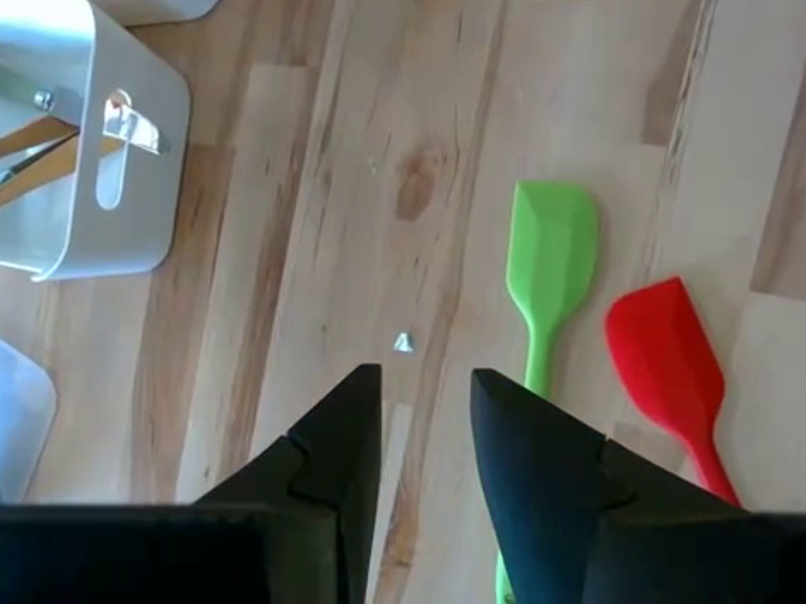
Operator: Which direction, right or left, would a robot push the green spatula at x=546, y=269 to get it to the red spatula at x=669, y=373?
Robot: Right.
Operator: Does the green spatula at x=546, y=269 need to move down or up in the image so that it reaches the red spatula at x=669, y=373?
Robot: Down.
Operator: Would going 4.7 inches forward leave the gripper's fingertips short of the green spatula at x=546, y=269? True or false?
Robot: True.
